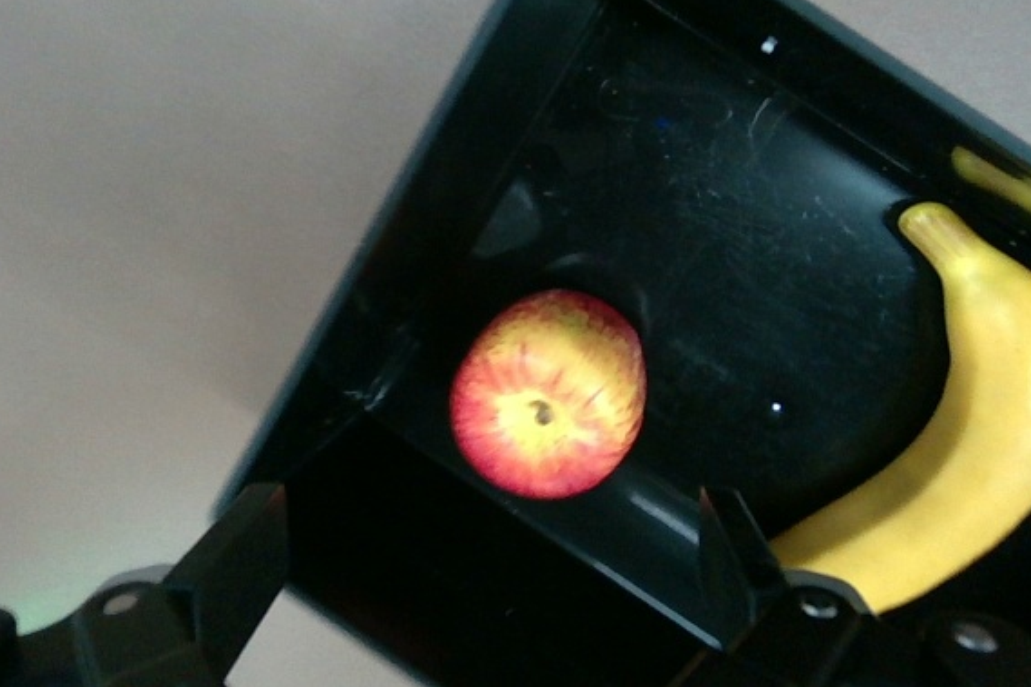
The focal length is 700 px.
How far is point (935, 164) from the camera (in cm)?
23.5
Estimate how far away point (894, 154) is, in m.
0.262
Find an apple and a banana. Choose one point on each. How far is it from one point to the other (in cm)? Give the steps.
Apple: pixel (548, 394), depth ≈ 23.7 cm
Banana: pixel (966, 425), depth ≈ 25.0 cm
Offset across the image ≈ 15.1 cm
Depth offset = 25.0 - 23.7 = 1.3 cm
Total distance = √(offset across the image² + depth offset²) = √(15.1² + 1.3²) = 15.2 cm
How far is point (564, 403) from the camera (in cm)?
23.6
